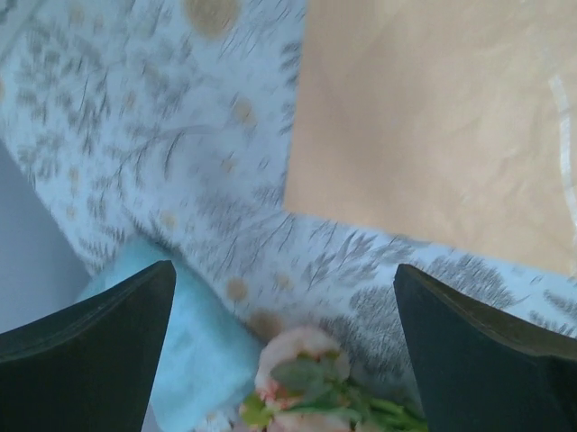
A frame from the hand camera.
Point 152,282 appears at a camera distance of 5.0in.
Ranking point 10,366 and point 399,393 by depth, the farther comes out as point 399,393.
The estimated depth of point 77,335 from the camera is 3.2in.
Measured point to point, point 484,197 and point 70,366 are 8.9in apart.
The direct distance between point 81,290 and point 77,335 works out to 14.6in.
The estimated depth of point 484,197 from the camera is 9.0in.
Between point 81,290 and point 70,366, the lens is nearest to point 70,366.
